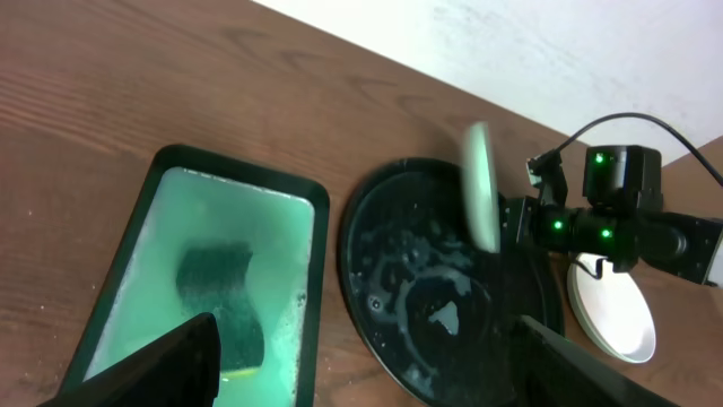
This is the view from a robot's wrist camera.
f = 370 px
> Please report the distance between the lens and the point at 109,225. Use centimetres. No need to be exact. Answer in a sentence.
I'd estimate 35 centimetres.
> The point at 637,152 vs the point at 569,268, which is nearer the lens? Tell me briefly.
Should be the point at 637,152.
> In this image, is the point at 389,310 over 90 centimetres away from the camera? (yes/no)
no
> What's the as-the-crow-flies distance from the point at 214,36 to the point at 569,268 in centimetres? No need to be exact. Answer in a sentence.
I get 66 centimetres.
